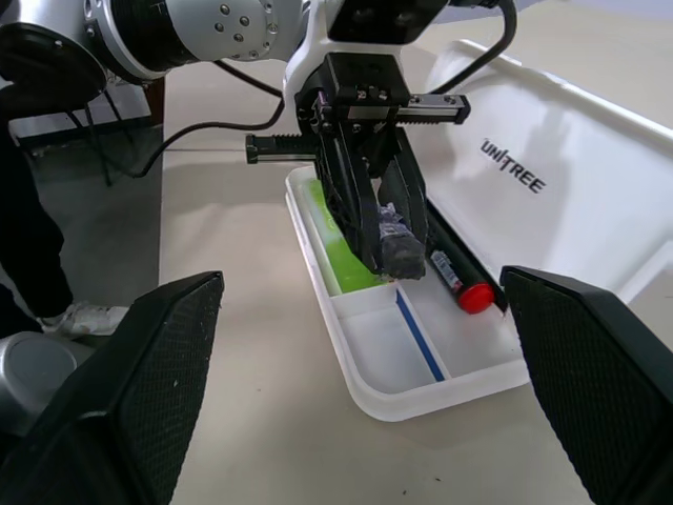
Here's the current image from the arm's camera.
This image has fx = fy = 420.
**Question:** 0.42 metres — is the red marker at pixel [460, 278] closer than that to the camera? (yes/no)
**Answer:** Yes.

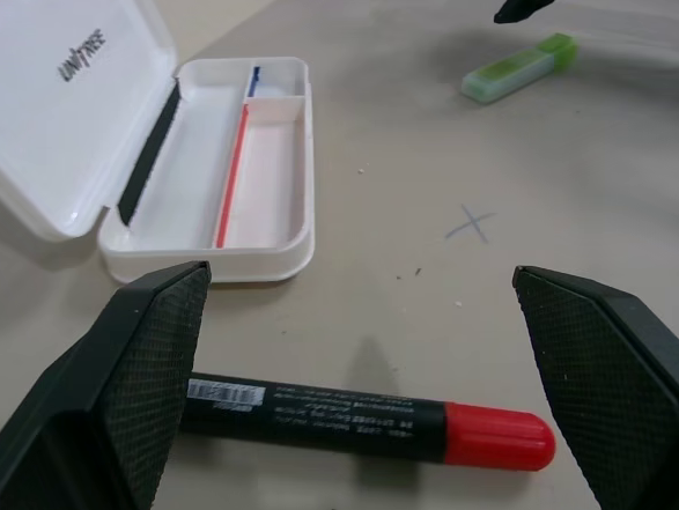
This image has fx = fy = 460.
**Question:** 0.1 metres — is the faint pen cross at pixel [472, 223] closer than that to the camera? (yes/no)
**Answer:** No.

